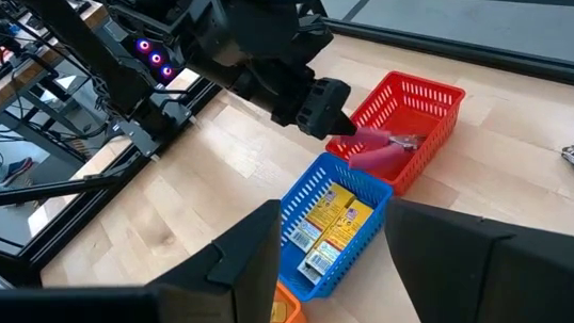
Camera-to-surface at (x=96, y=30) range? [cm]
169 centimetres
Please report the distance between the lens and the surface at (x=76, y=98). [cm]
277 centimetres
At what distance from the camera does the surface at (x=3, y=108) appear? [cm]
158 centimetres
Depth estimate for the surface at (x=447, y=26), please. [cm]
185 centimetres
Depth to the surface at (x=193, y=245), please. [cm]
54 centimetres
